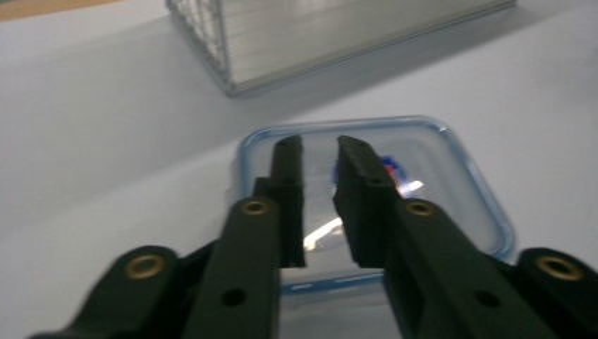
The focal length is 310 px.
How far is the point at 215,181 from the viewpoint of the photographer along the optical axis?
200mm

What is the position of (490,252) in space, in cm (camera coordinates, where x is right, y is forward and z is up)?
(11.4, 18.2, -4.9)

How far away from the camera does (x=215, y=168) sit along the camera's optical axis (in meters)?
0.21

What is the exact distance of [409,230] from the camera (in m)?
0.07

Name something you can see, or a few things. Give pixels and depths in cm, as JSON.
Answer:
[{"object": "container", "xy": [450, 191], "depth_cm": 20.7}]

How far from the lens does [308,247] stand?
0.18 m

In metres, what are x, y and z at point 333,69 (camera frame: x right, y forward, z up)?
(0.032, 0.282, 0.092)

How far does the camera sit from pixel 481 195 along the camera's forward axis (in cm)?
20.7

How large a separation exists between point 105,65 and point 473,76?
1.103 ft

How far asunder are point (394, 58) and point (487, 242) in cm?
19.1

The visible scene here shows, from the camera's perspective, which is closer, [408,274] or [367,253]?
[408,274]

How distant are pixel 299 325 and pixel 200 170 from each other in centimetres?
11.5

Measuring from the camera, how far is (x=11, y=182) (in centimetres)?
19.0

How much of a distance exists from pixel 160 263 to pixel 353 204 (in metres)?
0.06

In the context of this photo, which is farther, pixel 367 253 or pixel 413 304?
pixel 367 253

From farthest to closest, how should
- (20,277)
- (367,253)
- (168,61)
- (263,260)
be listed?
(168,61) → (20,277) → (367,253) → (263,260)

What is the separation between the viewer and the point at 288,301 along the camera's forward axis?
0.16 metres

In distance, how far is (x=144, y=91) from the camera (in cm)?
24.8
